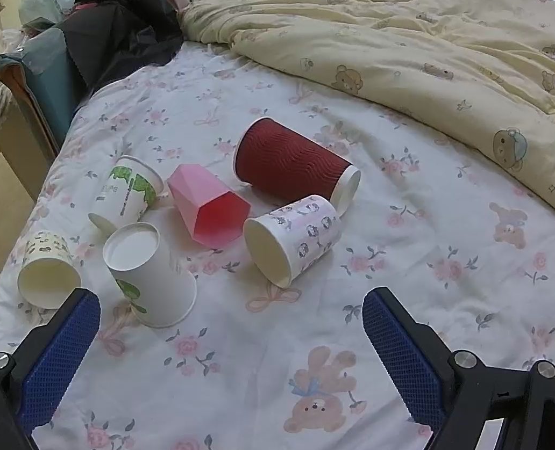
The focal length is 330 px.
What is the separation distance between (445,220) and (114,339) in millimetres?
355

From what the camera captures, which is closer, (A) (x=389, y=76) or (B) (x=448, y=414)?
(B) (x=448, y=414)

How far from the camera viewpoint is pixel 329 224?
29.3 centimetres

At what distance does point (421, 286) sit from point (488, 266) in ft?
0.25

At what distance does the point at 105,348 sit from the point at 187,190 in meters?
0.18

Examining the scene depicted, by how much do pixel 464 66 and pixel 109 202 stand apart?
0.56 meters

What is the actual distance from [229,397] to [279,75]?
57.7 centimetres

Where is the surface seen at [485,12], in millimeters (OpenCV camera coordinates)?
(543, -498, 571)

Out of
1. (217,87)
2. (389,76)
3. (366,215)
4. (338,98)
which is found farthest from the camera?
(217,87)

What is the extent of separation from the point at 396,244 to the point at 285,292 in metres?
0.12

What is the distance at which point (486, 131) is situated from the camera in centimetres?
34.7

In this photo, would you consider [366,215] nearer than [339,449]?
No

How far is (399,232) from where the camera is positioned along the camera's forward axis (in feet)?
1.09

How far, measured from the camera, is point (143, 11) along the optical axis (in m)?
0.91

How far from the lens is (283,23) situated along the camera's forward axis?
0.63 meters

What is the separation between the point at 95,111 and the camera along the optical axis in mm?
558

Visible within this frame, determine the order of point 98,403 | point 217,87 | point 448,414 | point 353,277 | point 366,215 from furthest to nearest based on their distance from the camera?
point 217,87 > point 366,215 > point 353,277 > point 98,403 > point 448,414

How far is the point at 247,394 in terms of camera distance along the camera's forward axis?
0.24 meters

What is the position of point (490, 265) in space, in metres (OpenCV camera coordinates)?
(0.215, 0.044, 0.281)

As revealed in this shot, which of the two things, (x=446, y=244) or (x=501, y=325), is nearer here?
(x=501, y=325)

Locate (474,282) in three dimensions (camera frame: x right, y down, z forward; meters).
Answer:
(0.191, 0.057, 0.275)

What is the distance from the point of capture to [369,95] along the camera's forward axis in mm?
480

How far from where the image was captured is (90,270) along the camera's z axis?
0.32 m
